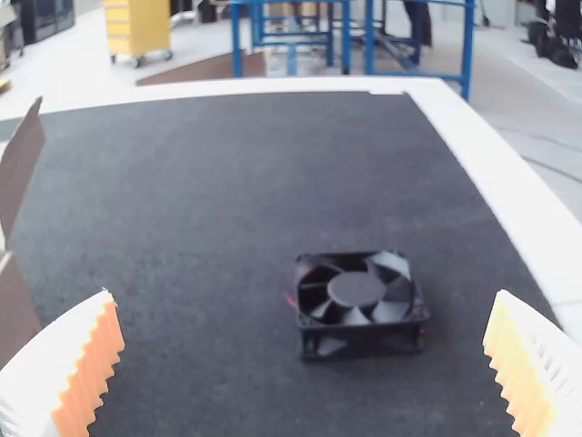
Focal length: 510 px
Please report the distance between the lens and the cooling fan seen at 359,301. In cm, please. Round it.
36 cm
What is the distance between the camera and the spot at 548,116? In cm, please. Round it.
356 cm
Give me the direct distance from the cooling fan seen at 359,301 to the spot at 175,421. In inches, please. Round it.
6 in
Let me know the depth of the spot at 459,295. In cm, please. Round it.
41 cm
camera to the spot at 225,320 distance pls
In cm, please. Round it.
39 cm
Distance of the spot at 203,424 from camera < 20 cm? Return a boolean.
false
